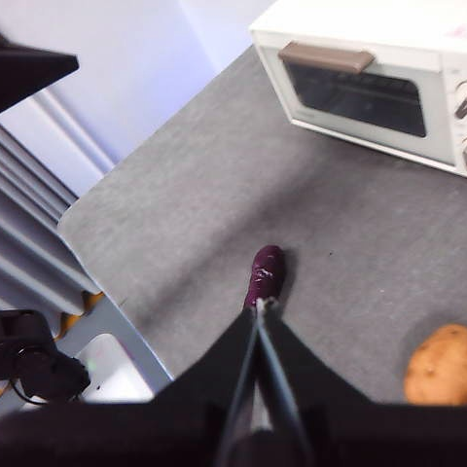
Which horizontal and vertical shift centers the end effector on the potato? No need to be exact. -> 7 in right, 7 in down
Advance the TCP 3 in along its approach direction: would it remain short of the potato? (yes/no) -> Yes
